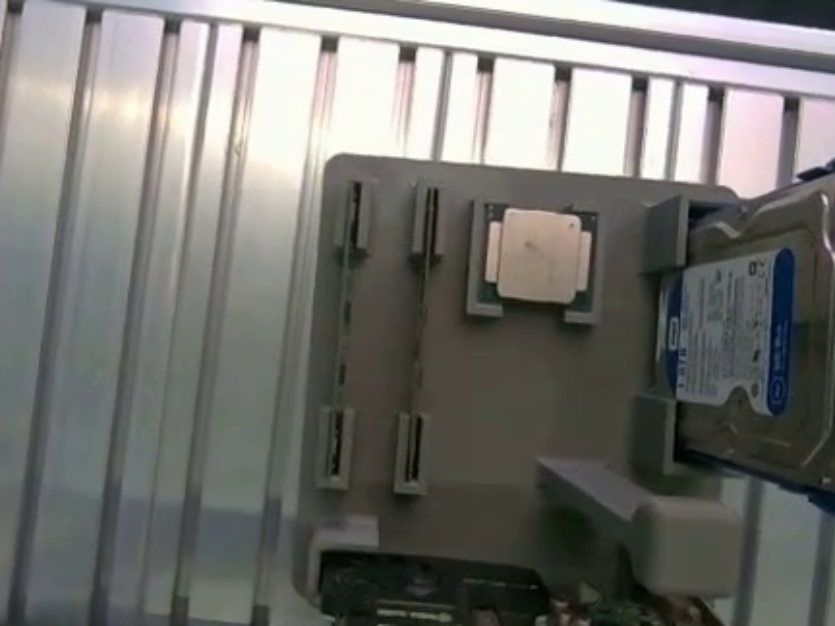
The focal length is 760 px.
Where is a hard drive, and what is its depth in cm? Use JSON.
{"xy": [789, 341], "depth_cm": 25.6}
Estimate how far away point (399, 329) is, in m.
0.369
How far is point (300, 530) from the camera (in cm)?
36.9
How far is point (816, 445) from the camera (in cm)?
23.8
